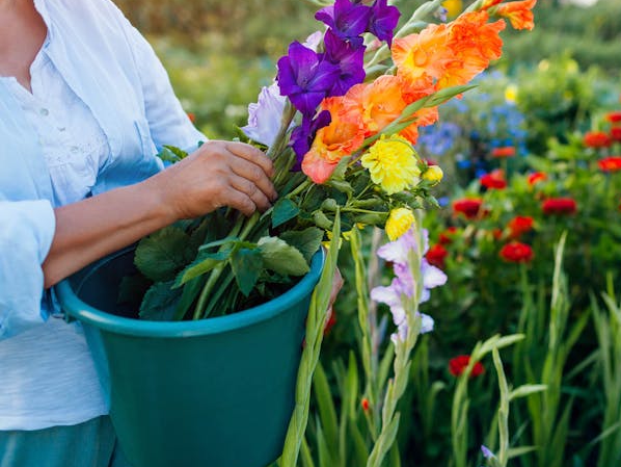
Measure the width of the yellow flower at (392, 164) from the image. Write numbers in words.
six centimetres

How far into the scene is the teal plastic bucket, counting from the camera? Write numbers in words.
one hundred eleven centimetres

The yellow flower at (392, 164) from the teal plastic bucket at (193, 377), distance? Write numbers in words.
thirty centimetres

